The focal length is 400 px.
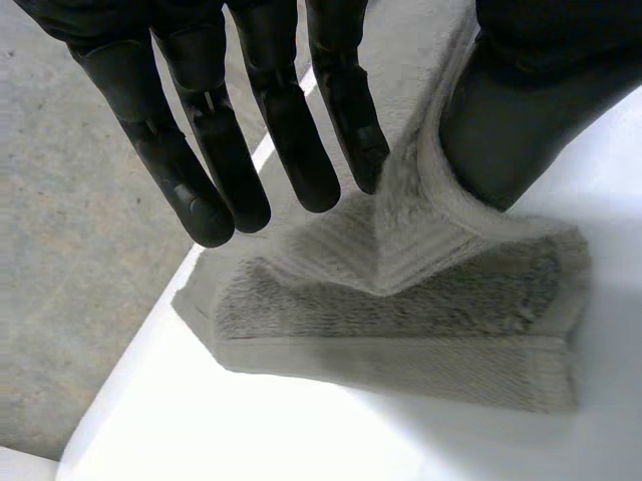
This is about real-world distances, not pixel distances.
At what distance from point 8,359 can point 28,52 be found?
0.40m

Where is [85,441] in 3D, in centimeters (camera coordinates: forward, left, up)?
(45.2, 27.4, -23.0)

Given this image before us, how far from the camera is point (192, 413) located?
26.3 cm

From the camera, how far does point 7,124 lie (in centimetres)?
49.4

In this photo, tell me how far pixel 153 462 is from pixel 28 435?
39.3cm

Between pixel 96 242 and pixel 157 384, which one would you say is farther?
pixel 96 242

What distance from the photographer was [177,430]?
0.875 ft

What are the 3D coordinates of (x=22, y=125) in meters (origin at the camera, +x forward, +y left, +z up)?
(0.501, 0.384, 0.152)

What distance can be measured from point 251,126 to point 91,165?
24.1 centimetres

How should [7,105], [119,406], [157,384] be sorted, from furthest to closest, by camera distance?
[7,105], [119,406], [157,384]

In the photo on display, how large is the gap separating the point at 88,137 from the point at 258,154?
0.761ft

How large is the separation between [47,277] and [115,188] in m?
0.15

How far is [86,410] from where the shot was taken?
0.55 metres

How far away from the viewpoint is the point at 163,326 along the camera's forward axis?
46.1cm

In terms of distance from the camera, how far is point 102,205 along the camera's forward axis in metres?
0.55

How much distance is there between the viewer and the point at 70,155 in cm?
52.7

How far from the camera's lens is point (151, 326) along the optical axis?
1.692ft

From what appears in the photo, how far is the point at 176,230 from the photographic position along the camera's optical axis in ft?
1.95

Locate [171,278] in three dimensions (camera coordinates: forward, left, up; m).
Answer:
(0.594, 0.228, -0.052)

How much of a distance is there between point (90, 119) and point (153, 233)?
0.18m

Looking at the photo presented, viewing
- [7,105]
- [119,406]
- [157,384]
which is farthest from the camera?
[7,105]

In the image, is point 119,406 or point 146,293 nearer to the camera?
point 119,406
